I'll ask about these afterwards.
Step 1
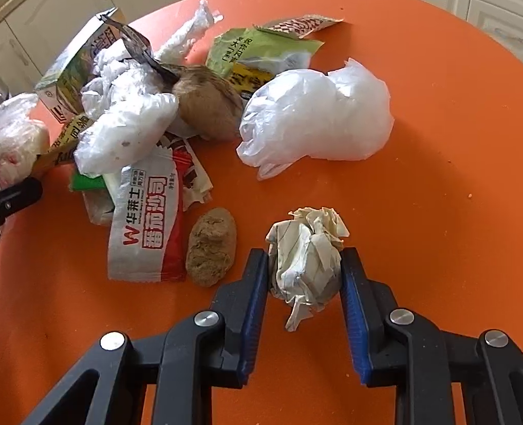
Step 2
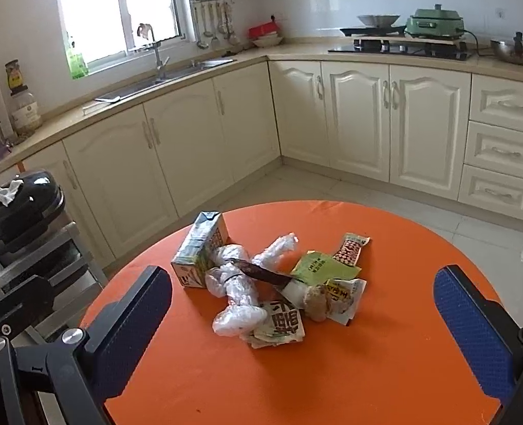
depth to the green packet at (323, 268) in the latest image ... 41.9 cm
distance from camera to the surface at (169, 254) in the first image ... 15.7 cm
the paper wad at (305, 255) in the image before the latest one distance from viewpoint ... 10.9 cm
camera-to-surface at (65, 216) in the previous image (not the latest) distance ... 20.1 cm
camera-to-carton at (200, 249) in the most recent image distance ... 44.7 cm
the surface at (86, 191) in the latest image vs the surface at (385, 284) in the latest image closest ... the surface at (385, 284) in the latest image
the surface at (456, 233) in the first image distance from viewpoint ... 13.5 cm
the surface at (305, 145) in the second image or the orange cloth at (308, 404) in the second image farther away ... the surface at (305, 145) in the second image
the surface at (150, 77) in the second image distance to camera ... 190.8 cm
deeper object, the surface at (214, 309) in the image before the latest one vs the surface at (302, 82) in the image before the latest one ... the surface at (302, 82) in the image before the latest one
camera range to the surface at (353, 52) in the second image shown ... 147.4 cm
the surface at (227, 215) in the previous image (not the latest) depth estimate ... 16.6 cm
